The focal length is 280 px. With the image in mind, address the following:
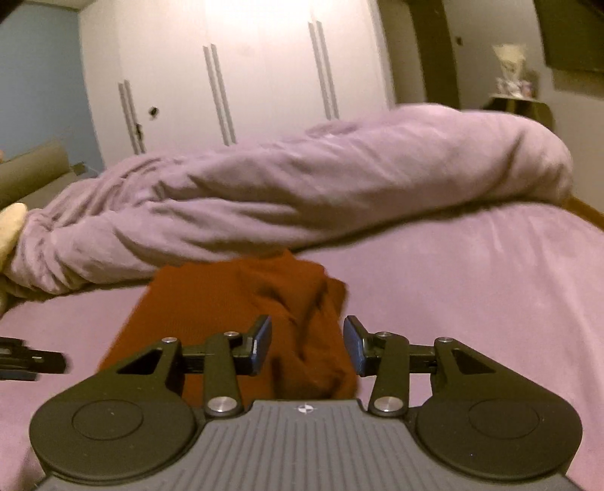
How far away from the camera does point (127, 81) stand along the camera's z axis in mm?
1645

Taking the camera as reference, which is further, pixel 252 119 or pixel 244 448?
pixel 252 119

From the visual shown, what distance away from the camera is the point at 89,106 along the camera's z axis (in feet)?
5.510

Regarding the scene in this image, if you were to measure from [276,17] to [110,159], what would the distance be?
72.17 inches

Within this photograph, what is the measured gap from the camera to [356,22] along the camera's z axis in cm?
153.6

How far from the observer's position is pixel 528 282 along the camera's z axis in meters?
0.253

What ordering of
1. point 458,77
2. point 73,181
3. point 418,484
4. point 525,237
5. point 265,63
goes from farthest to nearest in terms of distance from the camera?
1. point 458,77
2. point 265,63
3. point 73,181
4. point 525,237
5. point 418,484

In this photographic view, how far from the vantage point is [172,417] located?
0.048 meters

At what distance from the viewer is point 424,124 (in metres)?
0.410

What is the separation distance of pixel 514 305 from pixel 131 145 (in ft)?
8.534

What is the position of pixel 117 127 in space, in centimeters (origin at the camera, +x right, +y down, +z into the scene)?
(-163.2, -110.6, 182.4)

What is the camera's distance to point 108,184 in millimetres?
699

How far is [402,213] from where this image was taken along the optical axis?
1.338ft

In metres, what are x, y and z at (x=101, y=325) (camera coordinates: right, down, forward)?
(-0.331, 0.112, 0.355)

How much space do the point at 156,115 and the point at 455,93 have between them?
9.974ft

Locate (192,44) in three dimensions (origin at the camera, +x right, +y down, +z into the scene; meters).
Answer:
(-0.879, -1.625, 1.571)

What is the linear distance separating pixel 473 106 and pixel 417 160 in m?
2.765

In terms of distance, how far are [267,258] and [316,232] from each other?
0.081 meters

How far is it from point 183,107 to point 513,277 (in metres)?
2.301

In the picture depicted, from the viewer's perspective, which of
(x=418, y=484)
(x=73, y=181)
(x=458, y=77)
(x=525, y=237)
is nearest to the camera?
(x=418, y=484)

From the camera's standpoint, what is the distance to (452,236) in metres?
0.365

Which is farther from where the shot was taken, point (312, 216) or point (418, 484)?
point (312, 216)

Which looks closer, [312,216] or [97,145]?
[312,216]
